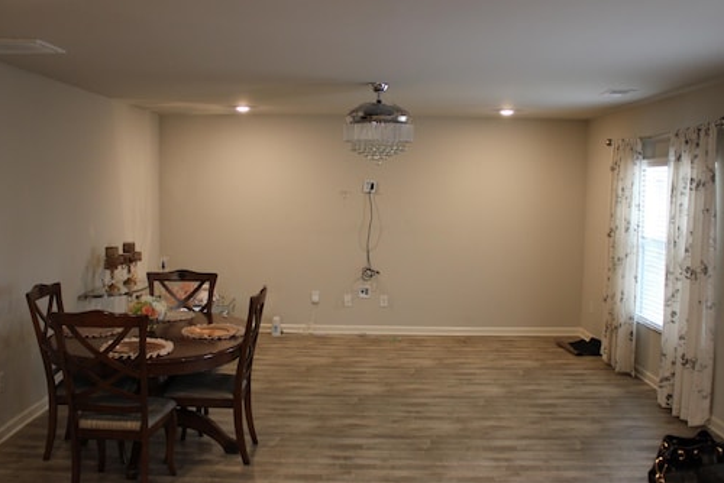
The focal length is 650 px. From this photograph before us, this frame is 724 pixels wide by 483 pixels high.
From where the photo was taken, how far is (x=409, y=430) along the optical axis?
4.53 m

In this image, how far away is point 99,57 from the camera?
12.8ft

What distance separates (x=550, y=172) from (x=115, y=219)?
15.2 feet

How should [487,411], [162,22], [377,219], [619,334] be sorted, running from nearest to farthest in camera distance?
[162,22] < [487,411] < [619,334] < [377,219]

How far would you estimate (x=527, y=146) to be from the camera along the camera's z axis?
23.8 feet

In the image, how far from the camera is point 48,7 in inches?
110

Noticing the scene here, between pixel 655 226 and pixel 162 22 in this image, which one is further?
pixel 655 226

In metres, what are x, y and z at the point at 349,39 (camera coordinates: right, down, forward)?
(-0.06, -1.03, 3.30)

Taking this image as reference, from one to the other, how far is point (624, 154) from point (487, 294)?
2218 millimetres

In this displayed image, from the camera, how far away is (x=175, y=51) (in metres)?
3.70

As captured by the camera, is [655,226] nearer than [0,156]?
No

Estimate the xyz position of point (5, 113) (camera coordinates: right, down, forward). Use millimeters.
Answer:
(-2321, -833, 4182)

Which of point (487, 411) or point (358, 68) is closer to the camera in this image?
point (358, 68)

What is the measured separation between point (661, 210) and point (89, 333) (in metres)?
4.62

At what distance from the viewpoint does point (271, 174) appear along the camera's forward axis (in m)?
7.28

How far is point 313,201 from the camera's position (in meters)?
7.31

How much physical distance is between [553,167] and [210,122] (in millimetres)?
3886

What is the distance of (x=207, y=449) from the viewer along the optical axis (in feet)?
13.6

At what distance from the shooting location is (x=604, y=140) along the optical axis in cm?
678

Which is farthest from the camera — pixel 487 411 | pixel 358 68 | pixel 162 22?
pixel 487 411

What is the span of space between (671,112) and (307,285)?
13.4 feet

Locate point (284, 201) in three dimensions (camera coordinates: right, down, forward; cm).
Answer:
(-88, -45, 730)

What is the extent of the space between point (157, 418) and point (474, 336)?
456 centimetres
